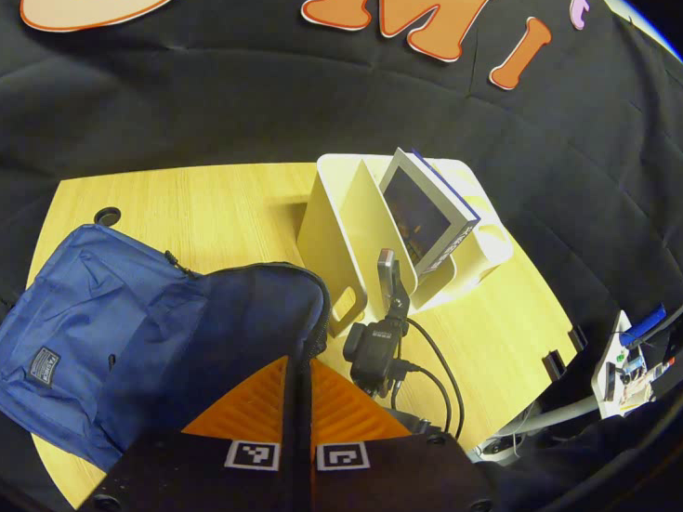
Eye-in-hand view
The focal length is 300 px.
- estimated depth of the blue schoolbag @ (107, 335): 23.4 cm
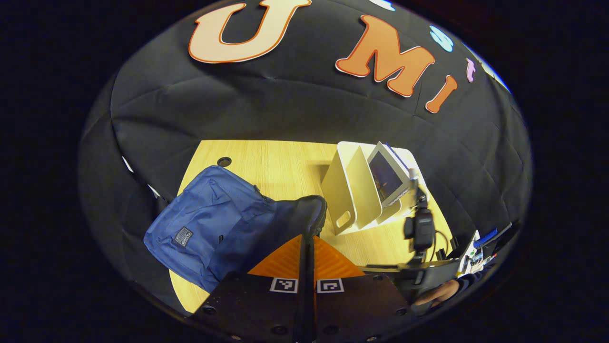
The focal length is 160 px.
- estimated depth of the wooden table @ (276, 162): 57.0 cm
